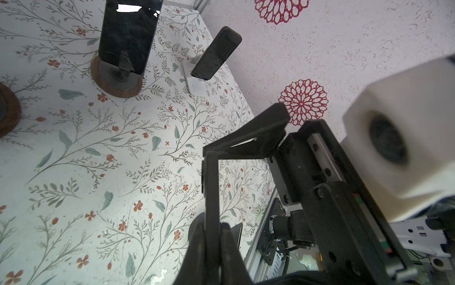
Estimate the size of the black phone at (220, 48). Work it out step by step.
Physical span ~ 14.3 cm
Edges: (199, 77), (234, 31)
Span in pixels = sqrt((234 - 199)**2 + (77 - 31)**2) = 58 px
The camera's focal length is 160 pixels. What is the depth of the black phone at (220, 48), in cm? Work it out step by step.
Depth = focal length * physical span / span in pixels = 160 * 14.3 / 58 = 39.4 cm
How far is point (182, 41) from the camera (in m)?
0.512
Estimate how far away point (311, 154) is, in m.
0.134
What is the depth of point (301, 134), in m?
0.140
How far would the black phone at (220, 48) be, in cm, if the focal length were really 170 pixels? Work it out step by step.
Depth = focal length * physical span / span in pixels = 170 * 14.3 / 58 = 41.9 cm
